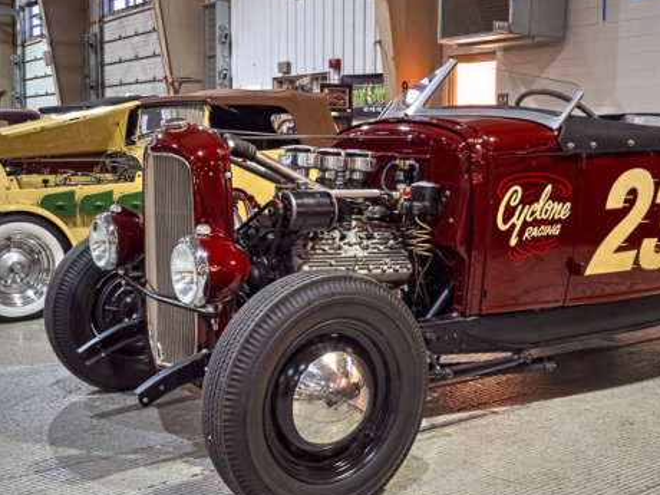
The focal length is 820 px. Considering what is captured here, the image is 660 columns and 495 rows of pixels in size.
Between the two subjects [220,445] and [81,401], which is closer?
[220,445]

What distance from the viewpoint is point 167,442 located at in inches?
118

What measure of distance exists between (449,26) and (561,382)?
6692 mm

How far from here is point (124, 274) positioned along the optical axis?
3.02 m

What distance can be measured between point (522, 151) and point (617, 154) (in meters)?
0.49

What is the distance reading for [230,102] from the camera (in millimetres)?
5609

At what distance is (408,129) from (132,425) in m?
1.56

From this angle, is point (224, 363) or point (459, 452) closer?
point (224, 363)

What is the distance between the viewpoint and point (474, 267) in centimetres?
298

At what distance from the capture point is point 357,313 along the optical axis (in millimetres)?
2355

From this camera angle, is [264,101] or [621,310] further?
[264,101]

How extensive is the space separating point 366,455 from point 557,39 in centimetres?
781

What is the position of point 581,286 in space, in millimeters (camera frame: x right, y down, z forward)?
(1005, 154, 3264)

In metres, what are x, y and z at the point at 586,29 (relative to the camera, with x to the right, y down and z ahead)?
(2.83, -2.41, 8.98)

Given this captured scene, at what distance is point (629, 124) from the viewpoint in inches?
133

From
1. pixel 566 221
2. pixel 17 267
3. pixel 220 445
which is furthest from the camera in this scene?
pixel 17 267

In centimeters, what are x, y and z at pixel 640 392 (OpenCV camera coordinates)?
(133, 62, 351)

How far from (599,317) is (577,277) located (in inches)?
10.6

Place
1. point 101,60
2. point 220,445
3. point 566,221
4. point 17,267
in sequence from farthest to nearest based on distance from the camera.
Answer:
1. point 101,60
2. point 17,267
3. point 566,221
4. point 220,445

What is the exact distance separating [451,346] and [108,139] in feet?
12.4

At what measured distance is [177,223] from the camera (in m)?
2.72

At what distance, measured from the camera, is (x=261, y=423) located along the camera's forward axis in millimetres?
2229

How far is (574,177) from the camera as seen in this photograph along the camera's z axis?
314 centimetres
